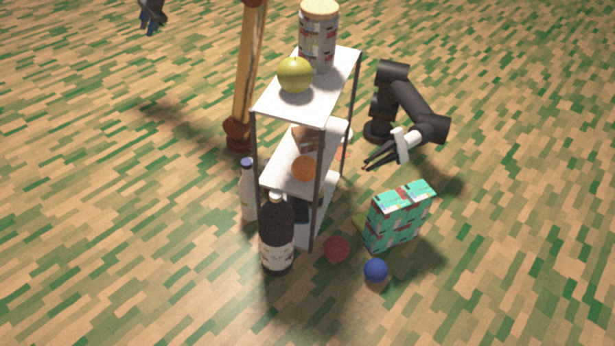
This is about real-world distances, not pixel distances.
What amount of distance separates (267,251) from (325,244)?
0.614ft

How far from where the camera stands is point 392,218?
1016 mm

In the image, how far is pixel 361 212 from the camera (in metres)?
1.235

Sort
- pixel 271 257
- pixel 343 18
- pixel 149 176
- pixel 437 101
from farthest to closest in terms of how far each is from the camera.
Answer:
1. pixel 343 18
2. pixel 437 101
3. pixel 149 176
4. pixel 271 257

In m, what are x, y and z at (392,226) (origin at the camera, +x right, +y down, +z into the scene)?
(0.229, 0.144, 1.046)

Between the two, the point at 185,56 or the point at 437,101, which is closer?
the point at 437,101

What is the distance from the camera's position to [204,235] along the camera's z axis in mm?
1147

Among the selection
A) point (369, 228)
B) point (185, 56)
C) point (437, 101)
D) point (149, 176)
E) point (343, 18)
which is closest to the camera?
point (369, 228)

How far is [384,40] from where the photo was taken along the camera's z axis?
2.004 meters

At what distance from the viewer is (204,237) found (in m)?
1.143

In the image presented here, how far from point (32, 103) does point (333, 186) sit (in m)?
1.234

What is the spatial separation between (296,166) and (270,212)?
0.137 meters

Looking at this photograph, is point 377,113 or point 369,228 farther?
point 377,113

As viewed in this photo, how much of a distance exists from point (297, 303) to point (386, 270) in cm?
25.4

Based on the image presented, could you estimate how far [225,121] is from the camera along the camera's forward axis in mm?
1309

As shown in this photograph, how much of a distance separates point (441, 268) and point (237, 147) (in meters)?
0.770

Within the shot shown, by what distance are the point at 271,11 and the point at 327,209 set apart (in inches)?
55.30

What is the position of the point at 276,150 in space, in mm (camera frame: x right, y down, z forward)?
(-84, -61, 1062)

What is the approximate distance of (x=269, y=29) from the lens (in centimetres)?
202.3

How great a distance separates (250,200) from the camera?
111.7 centimetres

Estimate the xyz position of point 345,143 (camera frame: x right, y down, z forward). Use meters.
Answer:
(0.120, -0.094, 1.222)

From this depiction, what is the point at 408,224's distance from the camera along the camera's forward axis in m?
1.084
